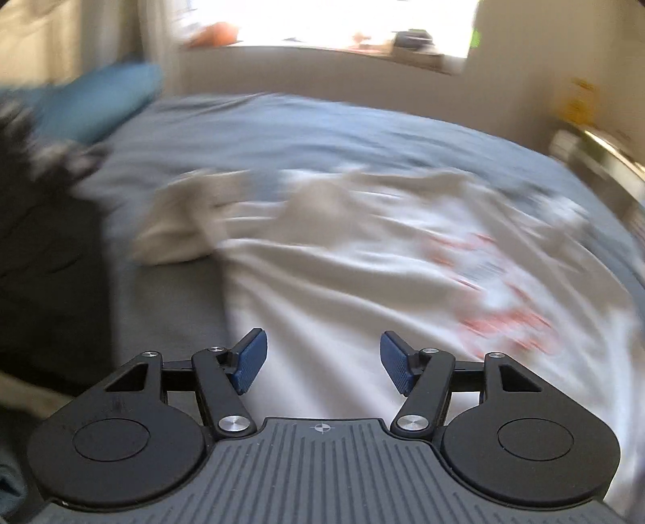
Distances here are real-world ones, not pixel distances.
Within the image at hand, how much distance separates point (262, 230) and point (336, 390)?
182 millimetres

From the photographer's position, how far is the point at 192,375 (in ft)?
0.297

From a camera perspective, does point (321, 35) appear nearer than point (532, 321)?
No

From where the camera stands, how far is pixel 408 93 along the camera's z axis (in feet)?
4.417

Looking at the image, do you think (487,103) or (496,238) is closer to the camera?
(496,238)

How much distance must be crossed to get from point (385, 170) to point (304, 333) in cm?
33.1

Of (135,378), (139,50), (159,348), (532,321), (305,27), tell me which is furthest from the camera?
(305,27)

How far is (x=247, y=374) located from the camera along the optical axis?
0.113 meters

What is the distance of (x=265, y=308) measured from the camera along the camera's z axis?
0.814ft

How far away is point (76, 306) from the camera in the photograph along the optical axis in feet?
0.600

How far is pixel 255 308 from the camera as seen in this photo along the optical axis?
246 millimetres

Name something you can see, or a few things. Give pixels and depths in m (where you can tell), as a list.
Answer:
- grey bed [323,133]: 0.567 m
- white sweatshirt [363,282]: 0.276 m
- window ledge [322,48]
- teal pillow [109,101]: 0.510 m

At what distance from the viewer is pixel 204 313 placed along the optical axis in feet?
0.777

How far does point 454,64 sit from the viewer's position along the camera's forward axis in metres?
1.216

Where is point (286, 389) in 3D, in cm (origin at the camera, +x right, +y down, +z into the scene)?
(-2.7, 8.6, 19.8)

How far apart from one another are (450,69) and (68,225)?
5.616 feet

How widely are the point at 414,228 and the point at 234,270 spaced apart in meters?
0.210

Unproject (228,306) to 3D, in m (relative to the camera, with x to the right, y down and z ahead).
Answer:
(-0.081, 0.034, 0.246)
